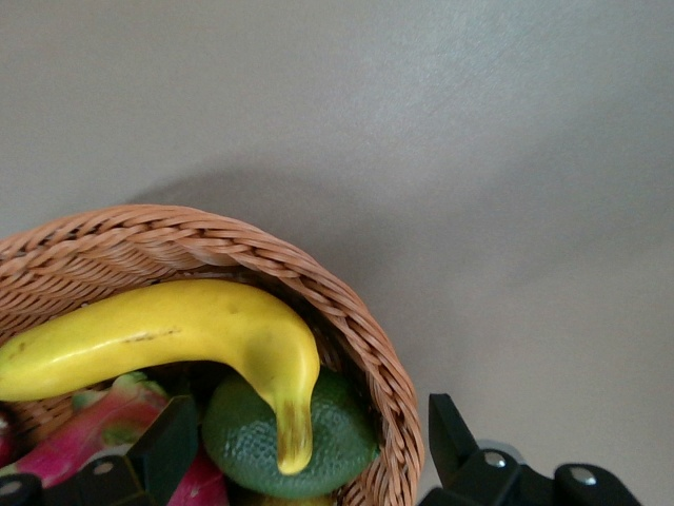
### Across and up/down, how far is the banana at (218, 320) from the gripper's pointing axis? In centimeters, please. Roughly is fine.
Left: 4 cm, up: 3 cm.

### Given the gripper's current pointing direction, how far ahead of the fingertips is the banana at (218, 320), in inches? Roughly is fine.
1 in.

